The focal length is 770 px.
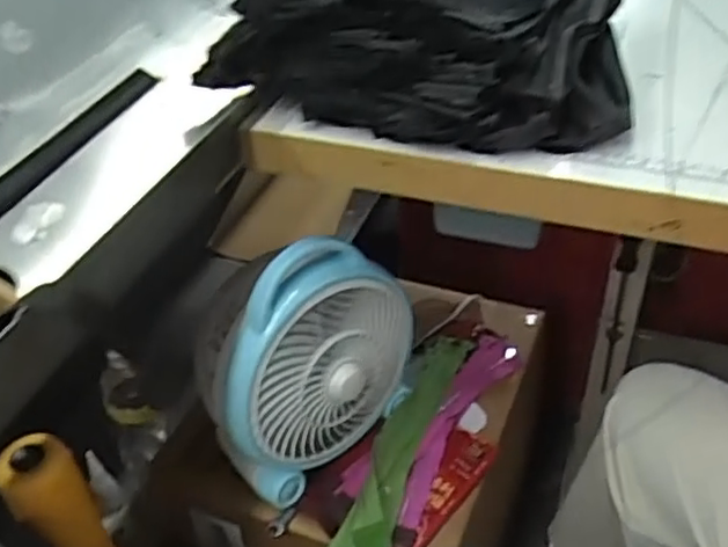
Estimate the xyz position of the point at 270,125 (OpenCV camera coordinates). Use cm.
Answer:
(-7.3, -11.4, 59.7)

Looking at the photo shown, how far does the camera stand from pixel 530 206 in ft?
1.791

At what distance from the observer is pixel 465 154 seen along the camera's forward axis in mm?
548

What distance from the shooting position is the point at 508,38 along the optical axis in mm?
538

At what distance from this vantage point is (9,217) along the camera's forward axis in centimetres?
58.5

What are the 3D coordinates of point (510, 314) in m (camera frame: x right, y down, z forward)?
(0.186, 0.053, 0.993)

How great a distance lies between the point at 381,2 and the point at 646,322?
2.226ft

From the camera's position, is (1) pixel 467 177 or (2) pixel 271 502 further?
(2) pixel 271 502

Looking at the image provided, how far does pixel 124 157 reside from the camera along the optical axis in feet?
2.224

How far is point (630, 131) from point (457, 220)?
134 millimetres

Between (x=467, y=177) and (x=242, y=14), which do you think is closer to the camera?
(x=467, y=177)

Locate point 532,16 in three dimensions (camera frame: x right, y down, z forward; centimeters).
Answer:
(12.5, -19.1, 59.3)

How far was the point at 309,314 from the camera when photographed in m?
0.657

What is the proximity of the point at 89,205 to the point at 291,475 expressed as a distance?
1.021 feet

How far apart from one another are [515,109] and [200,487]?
496 mm

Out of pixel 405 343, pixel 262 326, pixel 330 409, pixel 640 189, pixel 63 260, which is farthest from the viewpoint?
pixel 405 343

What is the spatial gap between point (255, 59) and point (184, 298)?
0.795m

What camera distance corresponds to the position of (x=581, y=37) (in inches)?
23.74

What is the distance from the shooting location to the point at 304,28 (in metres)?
0.567

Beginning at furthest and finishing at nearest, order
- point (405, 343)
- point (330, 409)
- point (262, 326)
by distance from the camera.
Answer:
point (405, 343)
point (330, 409)
point (262, 326)

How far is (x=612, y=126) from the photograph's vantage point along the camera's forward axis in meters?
0.556

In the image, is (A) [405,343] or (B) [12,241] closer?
(B) [12,241]

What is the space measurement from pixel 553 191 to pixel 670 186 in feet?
0.238
